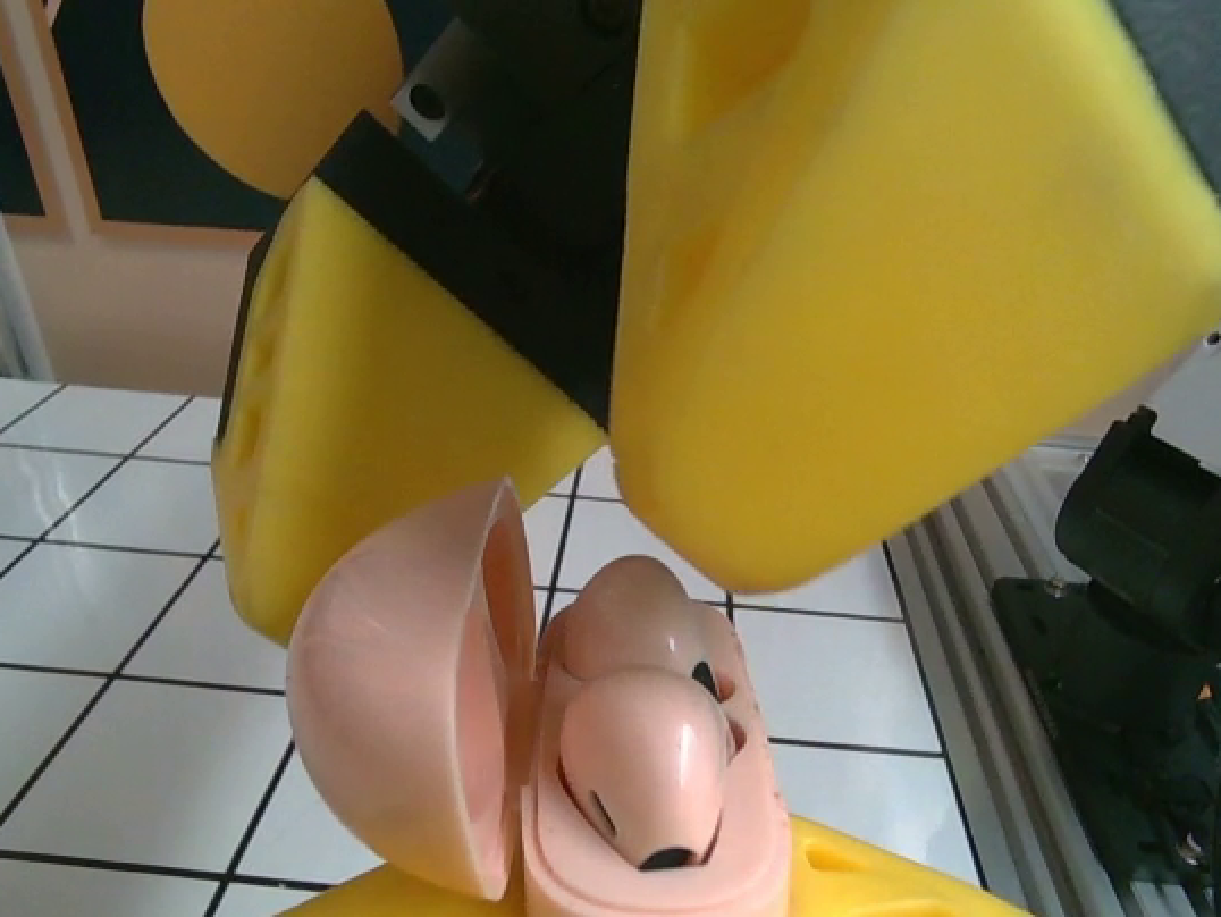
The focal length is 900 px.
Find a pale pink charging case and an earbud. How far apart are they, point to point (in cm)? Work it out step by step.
Pale pink charging case: pixel (425, 695), depth ≈ 6.1 cm
Earbud: pixel (641, 750), depth ≈ 6.4 cm
Difference across the image ≈ 1.5 cm
Depth difference = 6.4 - 6.1 = 0.3 cm
Total distance = √(difference across the image² + depth difference²) = √(1.5² + 0.3²) = 1.5 cm
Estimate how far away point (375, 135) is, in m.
0.125
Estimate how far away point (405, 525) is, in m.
0.077
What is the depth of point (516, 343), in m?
0.135
